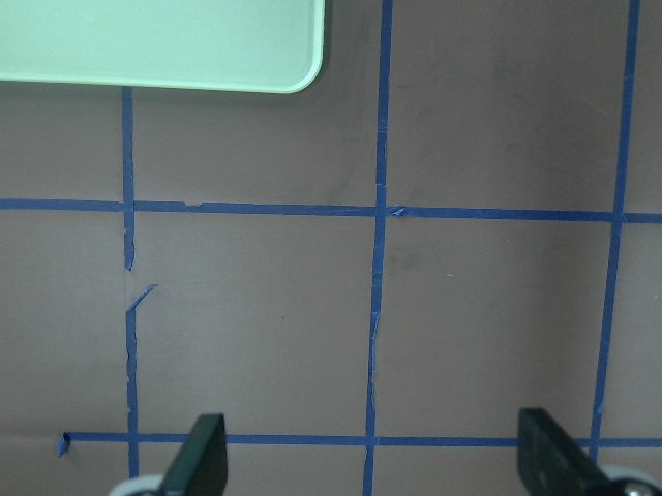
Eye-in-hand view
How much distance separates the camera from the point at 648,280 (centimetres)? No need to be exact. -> 50 cm
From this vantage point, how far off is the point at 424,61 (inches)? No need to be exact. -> 18 in
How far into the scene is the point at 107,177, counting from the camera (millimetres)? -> 464 mm
